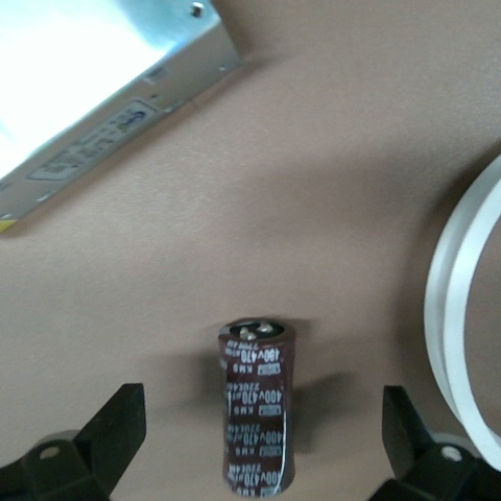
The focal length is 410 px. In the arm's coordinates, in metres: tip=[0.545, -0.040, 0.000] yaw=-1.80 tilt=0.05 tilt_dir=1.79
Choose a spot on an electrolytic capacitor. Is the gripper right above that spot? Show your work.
Electrolytic capacitor: at (256, 407)
Spot straight below the gripper: (263, 407)
Error right in the image ≈ -0.001 m
Error up in the image ≈ 0.009 m
Image right, in the arm's axes = (cos(yaw), sin(yaw)) = (cos(-1.80), sin(-1.80)) = (-0.227, -0.974)
Image up, in the arm's axes = (-sin(yaw), cos(yaw)) = (0.974, -0.227)
Move = error right × image right + error up × image up = -0.001 × (-0.227, -0.974) + 0.009 × (0.974, -0.227) = (0.009, -0.001) m
New position = tip + move = (0.545, -0.040) + (0.009, -0.001) = (0.554, -0.041) m
Length of the move = √(0.009² + (-0.001)²) = 0.009 m
Lined up (within 0.02 m)? 0.009 < 0.02, so yes
